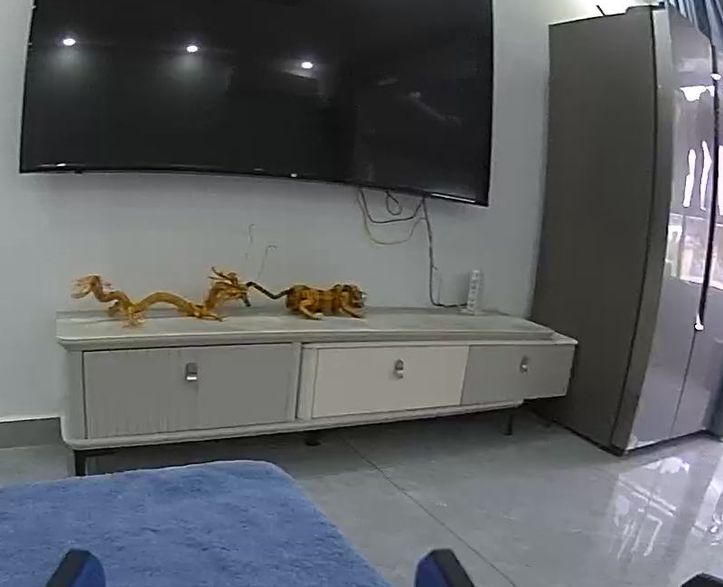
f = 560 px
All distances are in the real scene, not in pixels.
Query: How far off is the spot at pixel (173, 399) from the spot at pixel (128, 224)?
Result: 0.53 meters.
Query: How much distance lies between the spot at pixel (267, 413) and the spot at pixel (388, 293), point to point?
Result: 0.68 meters.
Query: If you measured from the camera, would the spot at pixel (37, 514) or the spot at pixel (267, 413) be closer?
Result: The spot at pixel (37, 514).
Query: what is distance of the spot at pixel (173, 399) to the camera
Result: 1.33 meters.
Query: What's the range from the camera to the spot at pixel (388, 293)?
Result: 1.96 meters.
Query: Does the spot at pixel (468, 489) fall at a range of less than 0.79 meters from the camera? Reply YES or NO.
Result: NO.
